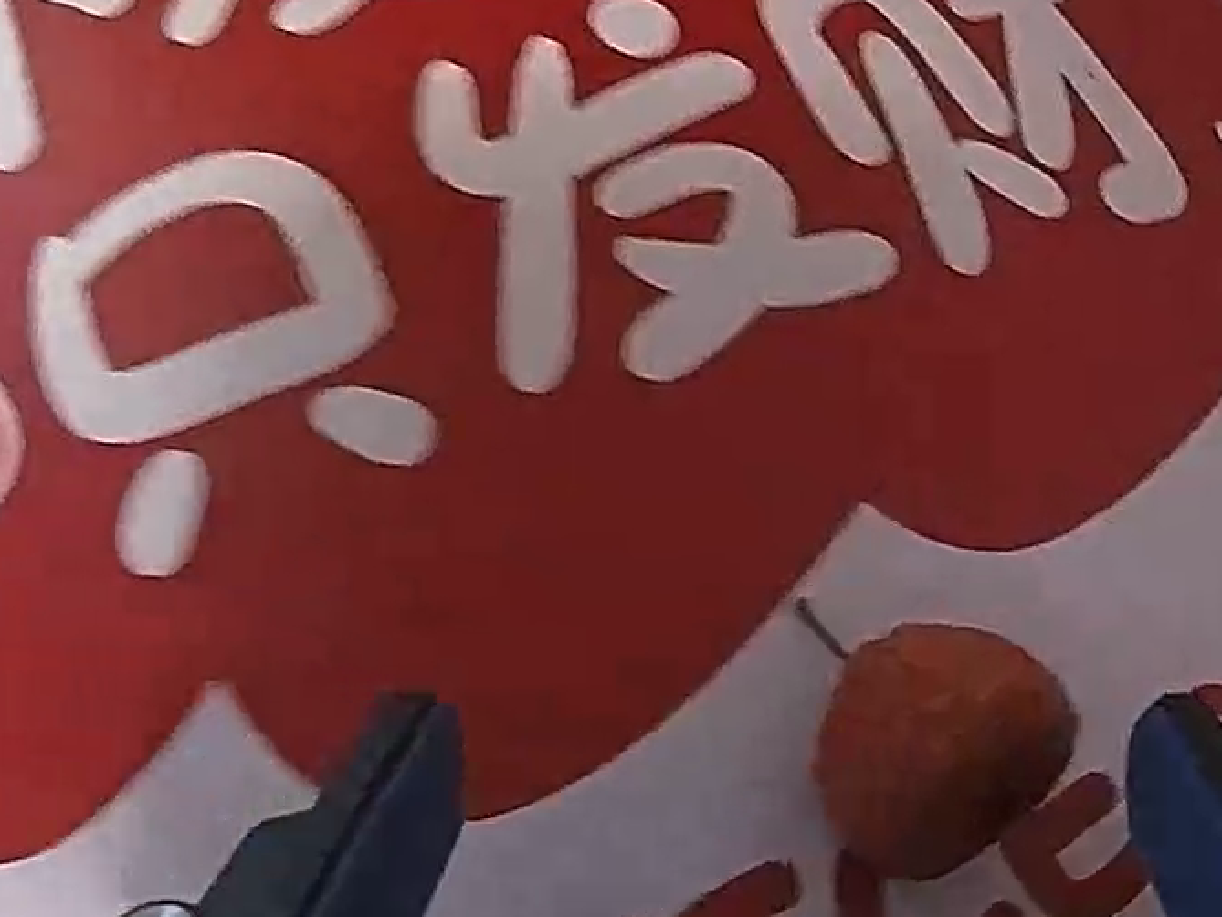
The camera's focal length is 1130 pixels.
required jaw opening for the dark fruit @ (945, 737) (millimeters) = 31
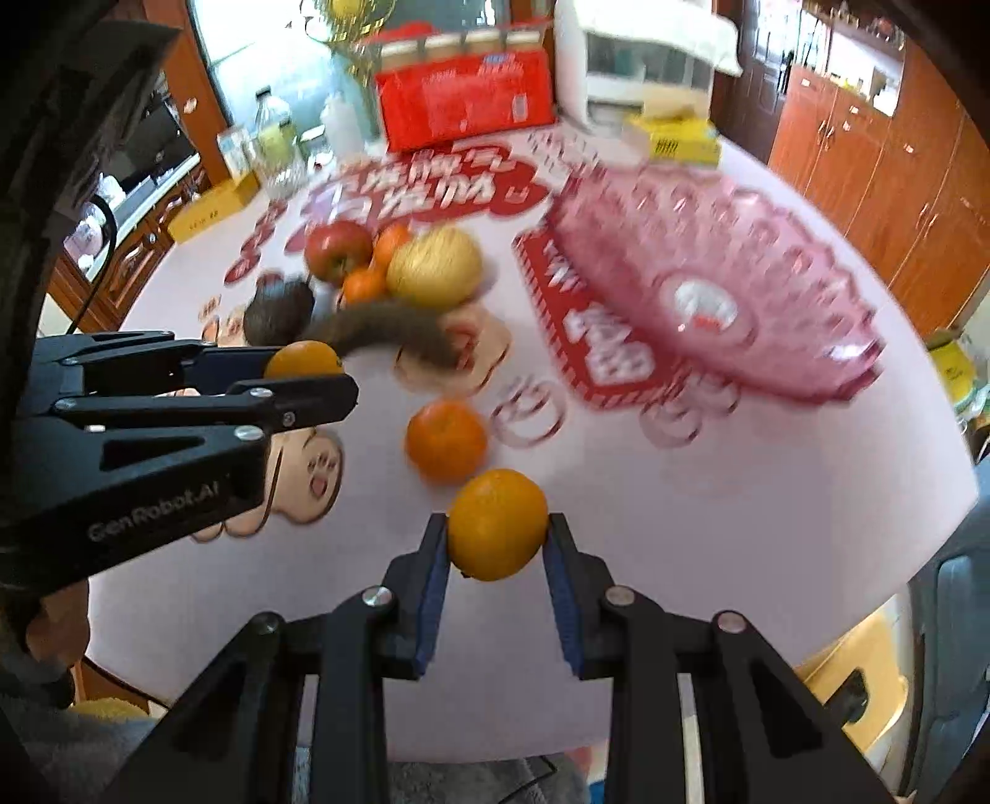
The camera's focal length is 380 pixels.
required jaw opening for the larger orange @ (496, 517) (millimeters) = 29
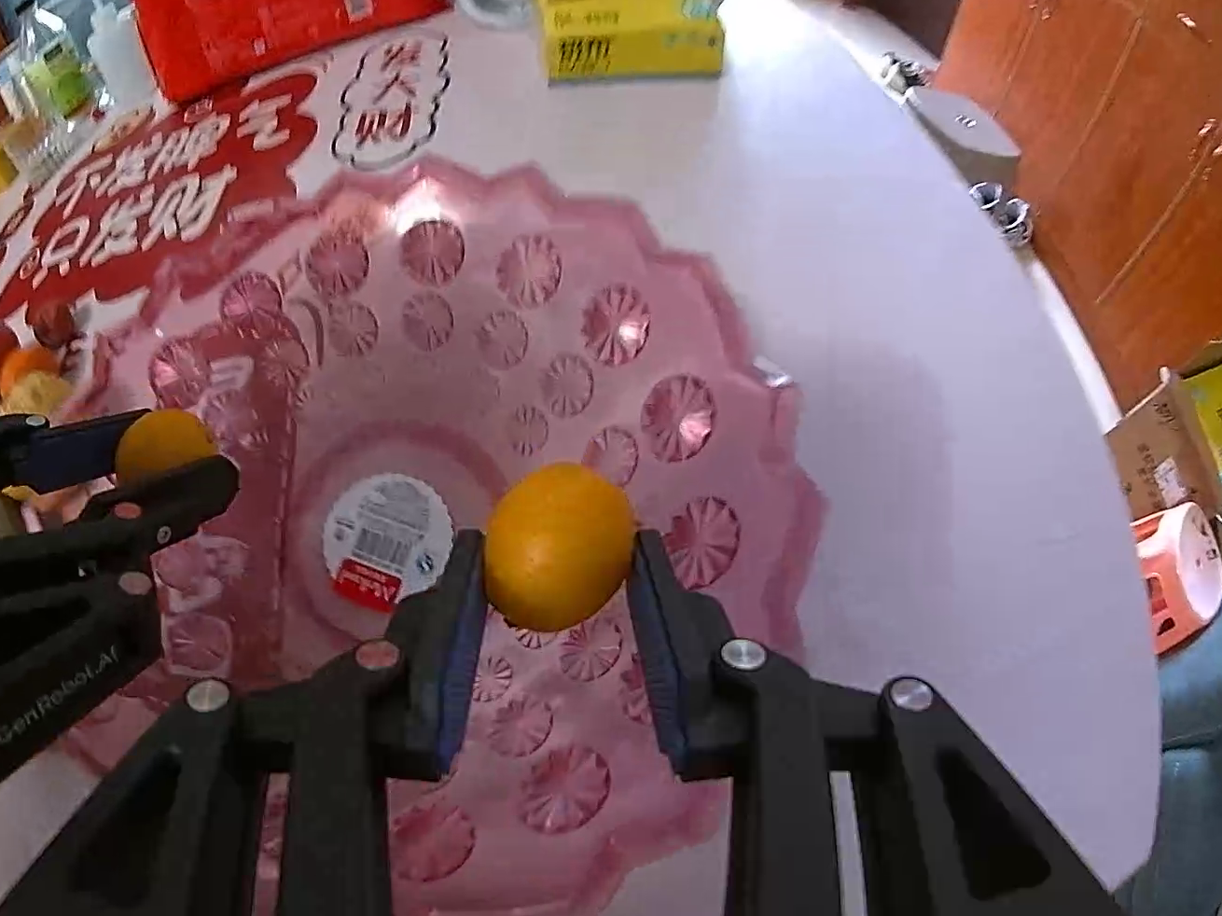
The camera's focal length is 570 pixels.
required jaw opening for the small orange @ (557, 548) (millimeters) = 29
